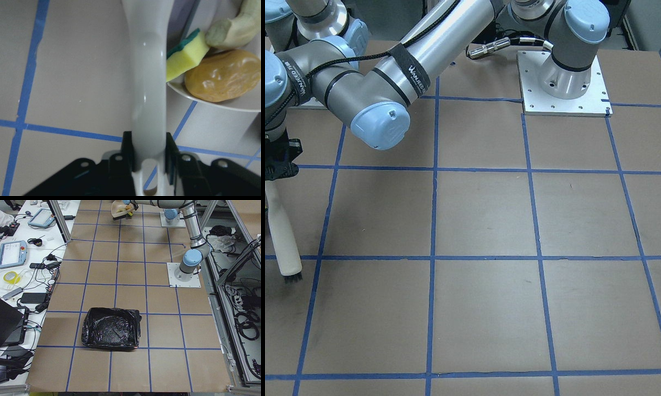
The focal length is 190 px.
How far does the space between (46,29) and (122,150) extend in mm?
159

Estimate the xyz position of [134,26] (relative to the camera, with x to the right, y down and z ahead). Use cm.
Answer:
(0.1, -4.5, 12.0)

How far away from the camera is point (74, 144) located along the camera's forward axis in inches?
11.11

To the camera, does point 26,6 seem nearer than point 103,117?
Yes

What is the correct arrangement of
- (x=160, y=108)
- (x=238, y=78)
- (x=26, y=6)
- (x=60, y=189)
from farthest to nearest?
(x=238, y=78) > (x=26, y=6) > (x=160, y=108) > (x=60, y=189)

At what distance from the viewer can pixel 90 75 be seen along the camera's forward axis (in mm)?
240

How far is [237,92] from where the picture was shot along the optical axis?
23.2 cm

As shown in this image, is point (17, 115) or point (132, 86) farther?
point (17, 115)

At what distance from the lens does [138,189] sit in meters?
0.132

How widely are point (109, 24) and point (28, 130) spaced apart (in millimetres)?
173

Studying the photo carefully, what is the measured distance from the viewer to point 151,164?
0.134 metres

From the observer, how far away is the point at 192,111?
0.316 m

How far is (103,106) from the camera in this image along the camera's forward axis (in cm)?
26.5

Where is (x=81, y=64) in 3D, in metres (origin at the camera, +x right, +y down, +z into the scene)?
(-0.063, -0.040, 0.231)

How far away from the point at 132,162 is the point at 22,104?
0.174m

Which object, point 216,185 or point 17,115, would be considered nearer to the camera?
point 216,185

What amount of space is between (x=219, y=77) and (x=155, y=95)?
0.125 meters

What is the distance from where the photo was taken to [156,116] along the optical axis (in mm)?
126

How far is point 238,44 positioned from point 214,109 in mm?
140

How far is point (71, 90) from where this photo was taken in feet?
0.795

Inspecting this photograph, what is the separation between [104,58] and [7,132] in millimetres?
157

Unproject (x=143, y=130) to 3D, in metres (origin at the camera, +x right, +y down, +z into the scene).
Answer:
(0.006, 0.022, 0.127)

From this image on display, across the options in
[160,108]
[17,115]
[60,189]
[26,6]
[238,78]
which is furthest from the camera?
[17,115]
